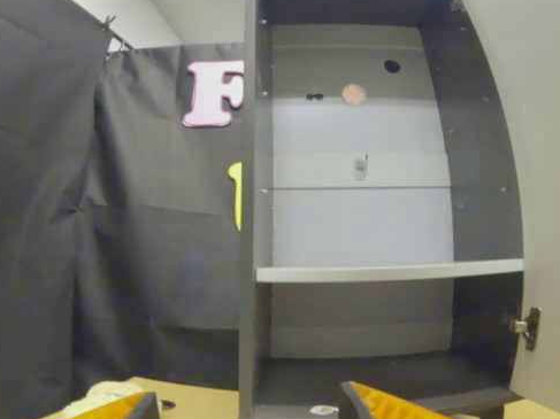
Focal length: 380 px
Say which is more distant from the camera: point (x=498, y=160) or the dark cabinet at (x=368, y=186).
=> The dark cabinet at (x=368, y=186)
